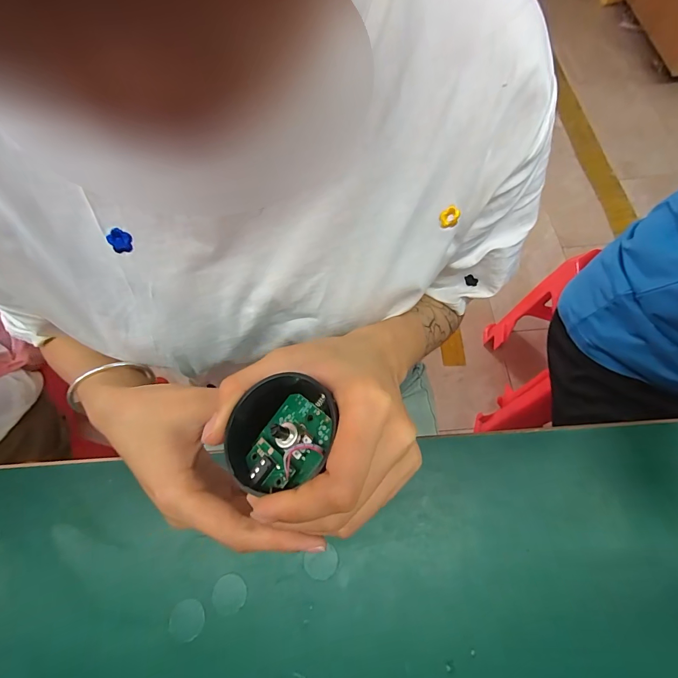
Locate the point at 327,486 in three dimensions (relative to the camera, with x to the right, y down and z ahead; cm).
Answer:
(-0.4, 5.4, 13.7)

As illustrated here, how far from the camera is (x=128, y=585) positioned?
329mm

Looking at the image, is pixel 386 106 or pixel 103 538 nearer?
pixel 386 106

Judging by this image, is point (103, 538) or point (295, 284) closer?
point (295, 284)

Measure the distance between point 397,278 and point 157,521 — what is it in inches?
12.51

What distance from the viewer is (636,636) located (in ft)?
0.977

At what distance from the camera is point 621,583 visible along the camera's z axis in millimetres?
309

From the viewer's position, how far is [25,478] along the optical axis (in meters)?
0.379

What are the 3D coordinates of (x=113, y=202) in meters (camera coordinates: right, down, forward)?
(-0.119, -0.072, 0.198)

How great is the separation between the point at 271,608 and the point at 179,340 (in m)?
0.240

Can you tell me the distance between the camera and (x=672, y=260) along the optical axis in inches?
17.77

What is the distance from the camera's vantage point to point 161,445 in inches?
7.80

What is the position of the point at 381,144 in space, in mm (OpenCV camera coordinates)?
(23, -106, 203)

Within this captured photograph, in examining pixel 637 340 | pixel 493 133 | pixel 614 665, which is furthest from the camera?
pixel 637 340

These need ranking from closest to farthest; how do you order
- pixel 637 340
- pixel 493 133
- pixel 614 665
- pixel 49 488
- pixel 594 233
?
pixel 493 133
pixel 614 665
pixel 49 488
pixel 637 340
pixel 594 233

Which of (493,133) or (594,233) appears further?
(594,233)

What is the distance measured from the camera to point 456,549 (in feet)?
1.070

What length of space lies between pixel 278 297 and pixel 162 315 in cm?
7.4

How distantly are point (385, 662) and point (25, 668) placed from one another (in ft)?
0.983

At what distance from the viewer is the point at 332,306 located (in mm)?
253

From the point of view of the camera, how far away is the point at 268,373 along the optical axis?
18.4cm

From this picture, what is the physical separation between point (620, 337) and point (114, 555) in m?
0.656

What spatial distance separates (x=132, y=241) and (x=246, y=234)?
6.3 cm
